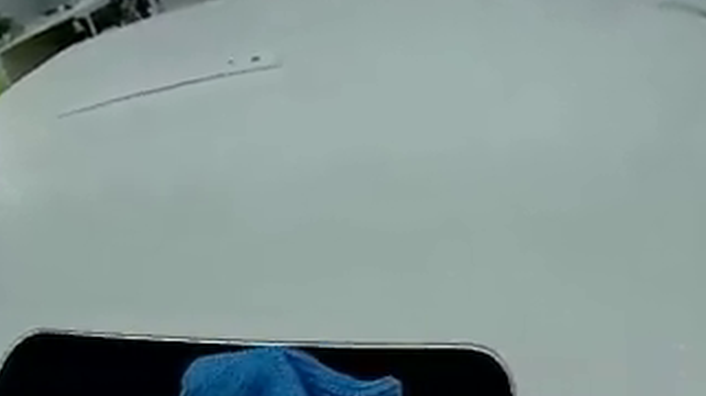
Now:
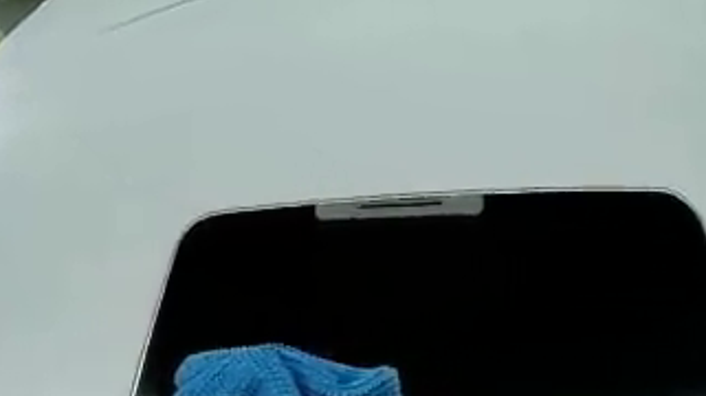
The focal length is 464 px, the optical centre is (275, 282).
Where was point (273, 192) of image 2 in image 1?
[101, 312]
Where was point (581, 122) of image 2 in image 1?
[421, 252]
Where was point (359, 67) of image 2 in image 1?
[224, 187]
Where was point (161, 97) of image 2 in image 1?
[64, 200]
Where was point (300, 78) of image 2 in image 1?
[170, 195]
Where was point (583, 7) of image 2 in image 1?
[491, 112]
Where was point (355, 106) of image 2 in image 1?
[199, 230]
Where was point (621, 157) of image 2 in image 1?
[453, 294]
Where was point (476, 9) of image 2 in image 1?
[367, 121]
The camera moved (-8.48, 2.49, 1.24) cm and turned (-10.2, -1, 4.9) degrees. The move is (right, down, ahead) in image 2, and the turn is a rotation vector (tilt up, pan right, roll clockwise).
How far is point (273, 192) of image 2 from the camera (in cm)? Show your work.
In image 1: (101, 312)
Lens distortion: too large to triangulate
Depth by eye ≈ 21.6 cm
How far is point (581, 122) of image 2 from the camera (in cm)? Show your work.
In image 1: (421, 252)
Lens distortion: too large to triangulate
Depth by eye ≈ 18.3 cm
